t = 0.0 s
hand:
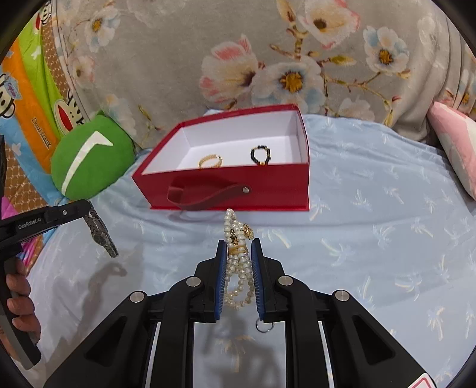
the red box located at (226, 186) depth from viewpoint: 289 mm
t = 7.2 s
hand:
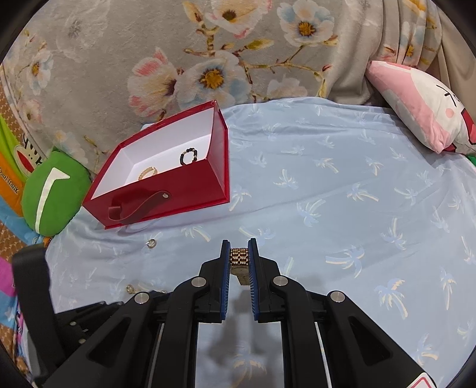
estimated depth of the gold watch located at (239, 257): 116 mm
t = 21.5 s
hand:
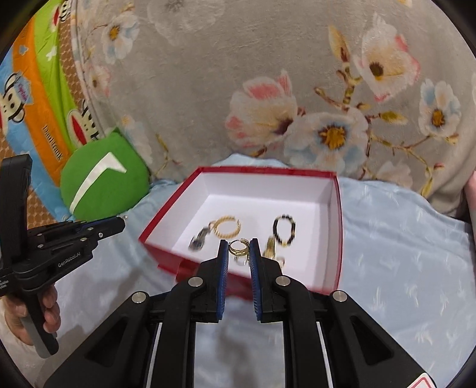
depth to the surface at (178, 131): 480 mm
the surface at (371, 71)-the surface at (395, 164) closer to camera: The surface at (371, 71)
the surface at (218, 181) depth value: 464 mm
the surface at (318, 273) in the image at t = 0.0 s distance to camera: 200 mm
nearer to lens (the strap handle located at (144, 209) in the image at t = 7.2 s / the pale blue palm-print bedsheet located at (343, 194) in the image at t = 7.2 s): The pale blue palm-print bedsheet
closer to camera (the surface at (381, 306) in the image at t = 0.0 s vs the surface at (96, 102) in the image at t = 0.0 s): The surface at (381, 306) in the image at t = 0.0 s
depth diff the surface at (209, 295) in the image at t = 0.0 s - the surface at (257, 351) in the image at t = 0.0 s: -70 mm
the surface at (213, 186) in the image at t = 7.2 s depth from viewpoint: 291 mm
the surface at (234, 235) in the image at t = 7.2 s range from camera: 256 mm
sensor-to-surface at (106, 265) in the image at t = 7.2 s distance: 274 mm
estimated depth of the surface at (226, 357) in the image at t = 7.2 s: 137 mm
